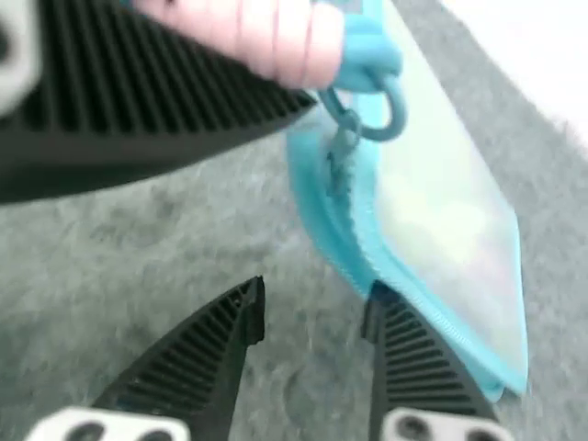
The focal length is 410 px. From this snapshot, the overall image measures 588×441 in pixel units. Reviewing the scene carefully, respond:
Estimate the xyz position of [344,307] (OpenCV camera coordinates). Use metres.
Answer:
(0.023, 0.048, 0.230)

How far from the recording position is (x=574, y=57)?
386mm

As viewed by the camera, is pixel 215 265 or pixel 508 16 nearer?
pixel 215 265

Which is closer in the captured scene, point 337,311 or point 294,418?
point 294,418

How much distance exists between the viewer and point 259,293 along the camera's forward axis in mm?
122

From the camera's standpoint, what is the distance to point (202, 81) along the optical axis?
7.6 centimetres

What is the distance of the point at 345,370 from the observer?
21.4cm

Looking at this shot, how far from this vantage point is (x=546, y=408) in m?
0.240

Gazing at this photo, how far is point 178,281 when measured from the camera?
0.209 metres

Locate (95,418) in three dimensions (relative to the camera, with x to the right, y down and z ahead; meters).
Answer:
(-0.036, 0.035, 0.073)

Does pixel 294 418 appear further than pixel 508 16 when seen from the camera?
No

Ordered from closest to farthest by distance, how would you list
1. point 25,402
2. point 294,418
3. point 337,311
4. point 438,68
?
point 25,402, point 294,418, point 337,311, point 438,68

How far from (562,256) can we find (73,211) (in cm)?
32.5

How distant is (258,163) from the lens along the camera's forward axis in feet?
0.848

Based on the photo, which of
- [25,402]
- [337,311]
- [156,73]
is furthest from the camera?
[337,311]

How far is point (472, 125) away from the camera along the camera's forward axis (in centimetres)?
35.4

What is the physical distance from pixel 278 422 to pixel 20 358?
115 mm

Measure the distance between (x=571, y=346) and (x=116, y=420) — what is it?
0.288 m

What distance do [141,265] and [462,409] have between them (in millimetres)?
168

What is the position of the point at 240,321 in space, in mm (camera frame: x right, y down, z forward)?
(-16, 26, 108)

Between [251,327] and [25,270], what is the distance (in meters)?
0.136

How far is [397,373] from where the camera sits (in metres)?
0.096

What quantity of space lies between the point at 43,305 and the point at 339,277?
0.147m
